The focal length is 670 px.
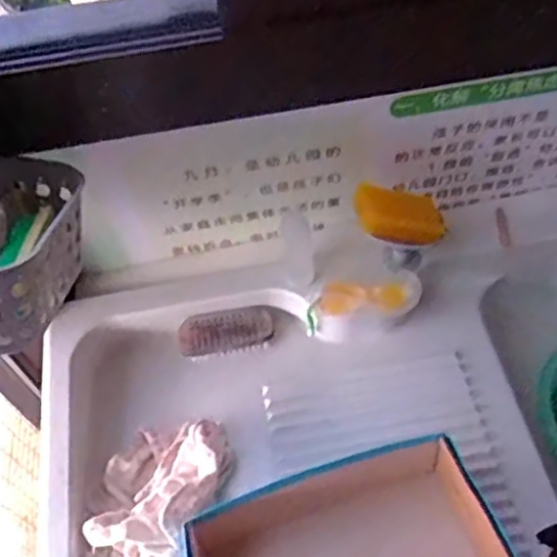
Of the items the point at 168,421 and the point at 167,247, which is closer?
the point at 168,421

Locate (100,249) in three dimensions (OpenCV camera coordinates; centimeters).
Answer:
(-24.0, -3.9, 91.2)

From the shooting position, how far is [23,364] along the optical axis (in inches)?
37.03

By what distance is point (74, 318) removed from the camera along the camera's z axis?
87.3 cm

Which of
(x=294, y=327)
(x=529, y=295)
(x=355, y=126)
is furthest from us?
(x=529, y=295)

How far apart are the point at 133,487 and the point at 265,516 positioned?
165 mm

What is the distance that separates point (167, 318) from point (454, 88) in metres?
0.46

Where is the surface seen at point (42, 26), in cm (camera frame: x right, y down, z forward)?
(-29.8, -31.7, 87.0)

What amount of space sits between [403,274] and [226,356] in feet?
0.83

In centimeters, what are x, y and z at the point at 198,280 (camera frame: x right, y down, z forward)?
(-10.8, 0.3, 91.0)

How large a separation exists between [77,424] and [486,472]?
47.9 centimetres

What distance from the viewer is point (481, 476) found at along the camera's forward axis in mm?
758

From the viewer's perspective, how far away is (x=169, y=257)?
93.5 cm

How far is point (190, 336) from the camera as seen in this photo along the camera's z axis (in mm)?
894

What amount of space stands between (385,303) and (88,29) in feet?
1.62

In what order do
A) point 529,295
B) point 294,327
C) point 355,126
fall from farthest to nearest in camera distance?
point 529,295, point 294,327, point 355,126

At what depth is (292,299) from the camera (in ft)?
2.87

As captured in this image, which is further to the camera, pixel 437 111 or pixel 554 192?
pixel 554 192

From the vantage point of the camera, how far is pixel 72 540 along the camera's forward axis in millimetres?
721

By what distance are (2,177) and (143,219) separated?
212 mm

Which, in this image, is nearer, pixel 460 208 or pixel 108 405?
pixel 108 405

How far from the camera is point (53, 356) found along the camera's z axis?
33.44 inches

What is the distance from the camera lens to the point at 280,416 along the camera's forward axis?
2.742 ft
